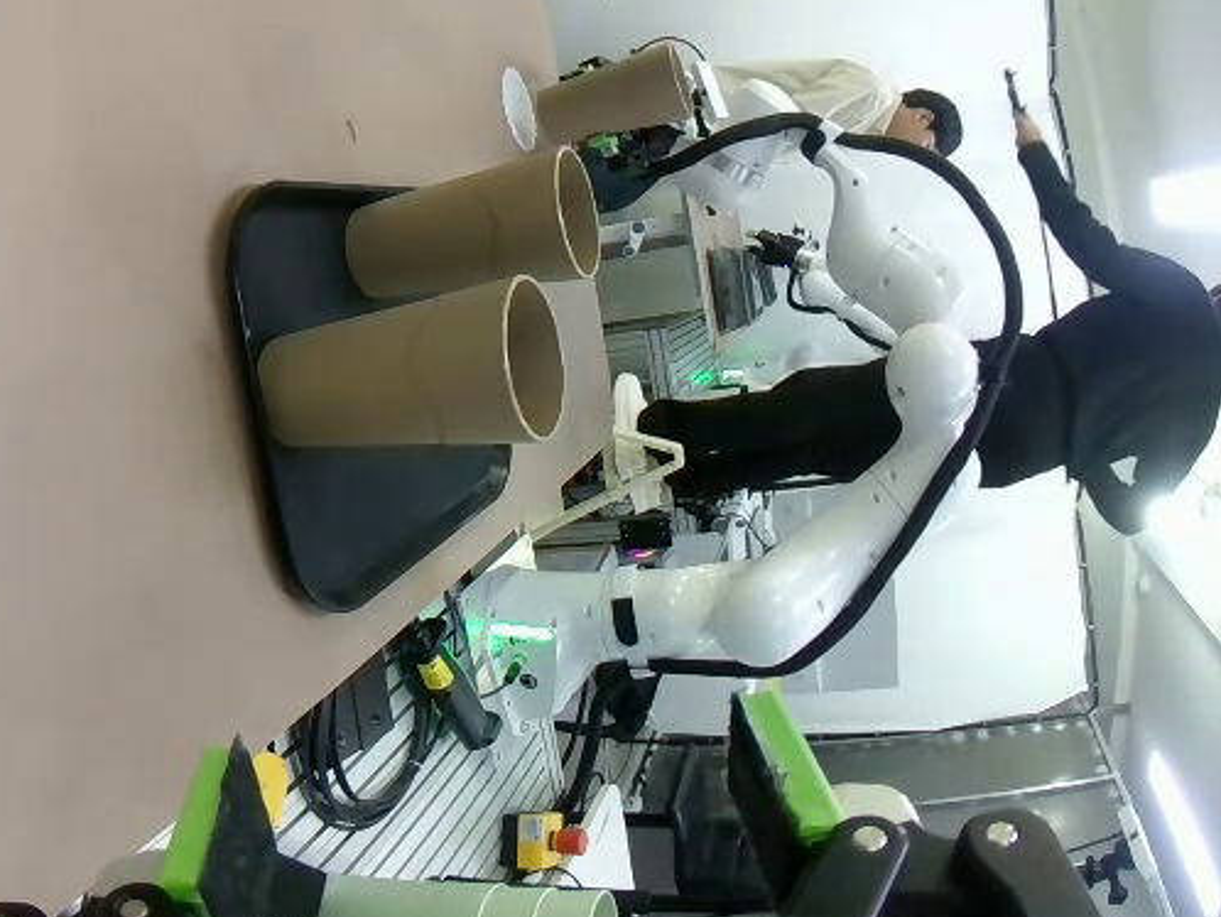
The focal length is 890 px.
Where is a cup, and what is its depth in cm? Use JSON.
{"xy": [508, 219], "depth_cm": 51.9}
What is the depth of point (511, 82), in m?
0.939
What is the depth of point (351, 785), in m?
0.782
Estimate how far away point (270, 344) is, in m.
0.478
